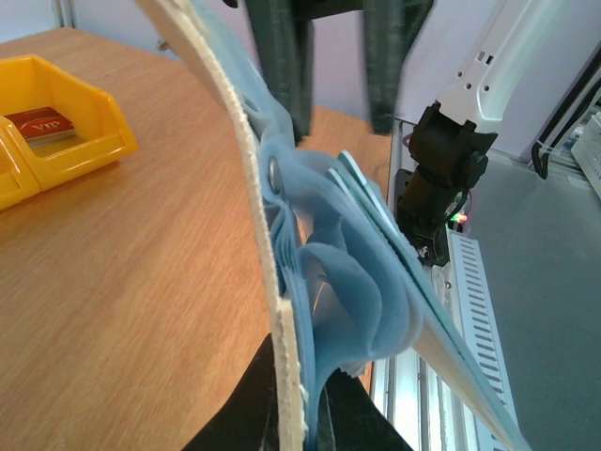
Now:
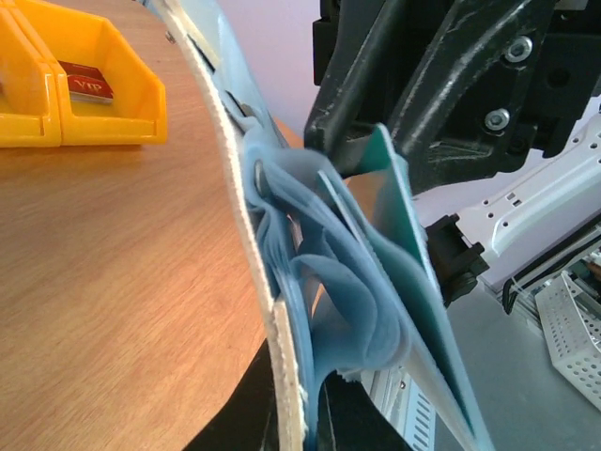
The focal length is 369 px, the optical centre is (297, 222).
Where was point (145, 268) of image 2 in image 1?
[161, 269]
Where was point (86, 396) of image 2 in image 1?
[147, 395]
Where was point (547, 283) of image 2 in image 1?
[579, 131]
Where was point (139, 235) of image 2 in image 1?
[145, 242]
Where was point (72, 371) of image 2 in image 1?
[127, 379]
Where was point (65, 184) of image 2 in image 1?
[61, 223]
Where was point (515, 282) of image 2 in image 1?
[541, 144]
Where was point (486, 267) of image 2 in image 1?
[493, 137]
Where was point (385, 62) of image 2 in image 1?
moved
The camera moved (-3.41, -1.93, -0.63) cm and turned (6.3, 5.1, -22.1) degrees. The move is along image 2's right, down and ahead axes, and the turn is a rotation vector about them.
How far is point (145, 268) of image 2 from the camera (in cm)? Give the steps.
In image 1: (161, 269)
Lens distortion: small
Without the rotation = (161, 269) rotated by (-6.3, -5.1, 22.1) degrees = (105, 248)
Parallax in x = 105 - 145 = -40 px
Pixels from centre = 105 - 297 = -192 px
Depth = (focal length × move right - pixels from centre × move ahead) / parallax = (369 × (-3.41) - (-192) × (-0.63)) / (-40) = (-1258.29 - 120.96) / (-40) = -1379.25 / (-40) = 34.5 cm
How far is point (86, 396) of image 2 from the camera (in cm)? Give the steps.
In image 1: (147, 395)
Lens distortion: small
Without the rotation = (147, 395) rotated by (-6.3, -5.1, 22.1) degrees = (30, 372)
Parallax in x = 30 - 86 = -56 px
Pixels from centre = 30 - 297 = -267 px
Depth = (focal length × move right - pixels from centre × move ahead) / parallax = (369 × (-3.41) - (-267) × (-0.63)) / (-56) = (-1258.29 - 168.21) / (-56) = -1426.5 / (-56) = 25.5 cm
